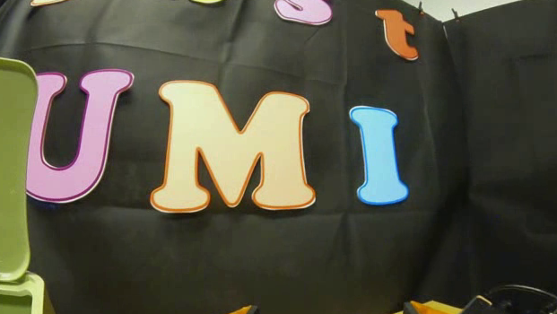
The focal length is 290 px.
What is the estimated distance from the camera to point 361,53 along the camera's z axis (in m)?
0.782

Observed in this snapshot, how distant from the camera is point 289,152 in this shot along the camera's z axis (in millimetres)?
615

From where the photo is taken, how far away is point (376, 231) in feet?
2.112

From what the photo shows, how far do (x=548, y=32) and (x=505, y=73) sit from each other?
0.304 meters

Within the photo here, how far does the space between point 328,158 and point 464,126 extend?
24.43 inches

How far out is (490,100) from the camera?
0.796m

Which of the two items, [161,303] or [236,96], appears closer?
[161,303]

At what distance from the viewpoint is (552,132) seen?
0.565 metres

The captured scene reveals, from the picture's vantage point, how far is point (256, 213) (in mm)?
560

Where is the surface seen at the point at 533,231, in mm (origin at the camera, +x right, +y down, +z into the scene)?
(731, 237, 551)

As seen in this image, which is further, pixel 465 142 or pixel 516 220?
pixel 465 142

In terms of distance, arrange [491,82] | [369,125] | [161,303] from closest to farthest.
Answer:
[161,303], [369,125], [491,82]

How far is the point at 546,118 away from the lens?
59.1 centimetres

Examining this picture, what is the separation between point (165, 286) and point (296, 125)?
47.7 centimetres

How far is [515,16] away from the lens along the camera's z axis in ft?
2.422

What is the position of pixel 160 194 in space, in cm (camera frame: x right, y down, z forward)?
(-22.4, 7.4, 49.7)

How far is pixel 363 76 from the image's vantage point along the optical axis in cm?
75.7

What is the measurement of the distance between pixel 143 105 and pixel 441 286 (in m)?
0.966

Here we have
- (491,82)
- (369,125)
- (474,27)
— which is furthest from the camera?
(474,27)

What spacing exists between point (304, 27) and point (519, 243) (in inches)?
38.04

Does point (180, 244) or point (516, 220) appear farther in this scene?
point (516, 220)

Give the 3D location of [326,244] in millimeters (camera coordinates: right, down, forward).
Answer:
(101, 220, 594)

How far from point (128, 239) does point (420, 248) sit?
723mm
